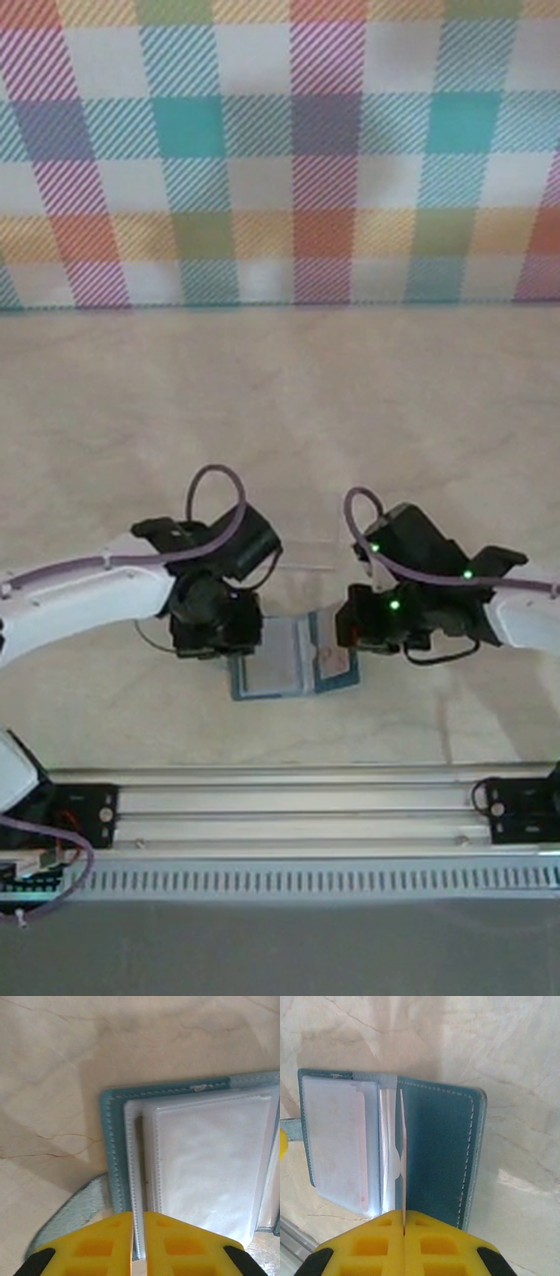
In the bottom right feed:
You point straight at the holder at 436,1147 after moving 0.016 m to the right and 0.016 m up.
The gripper's remaining advance to be level with the holder at 436,1147 is 0.034 m.
